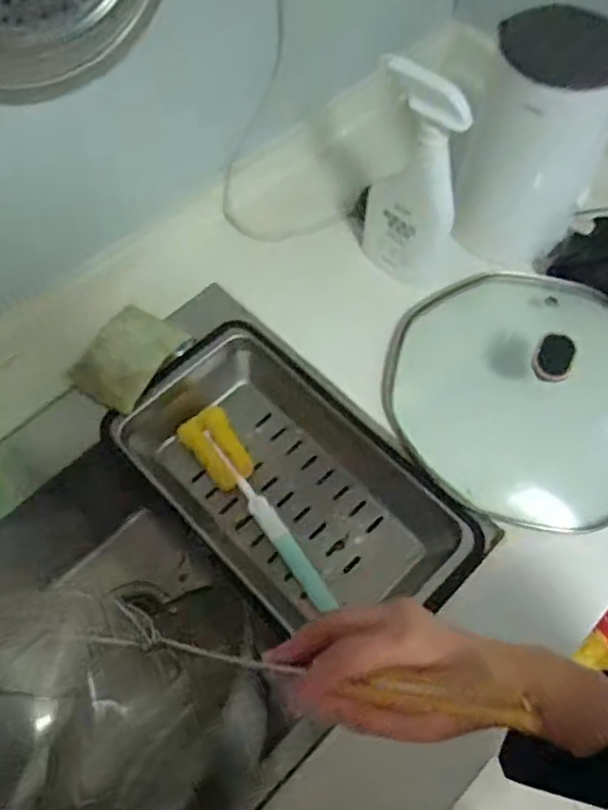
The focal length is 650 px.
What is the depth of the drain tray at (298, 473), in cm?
70.9
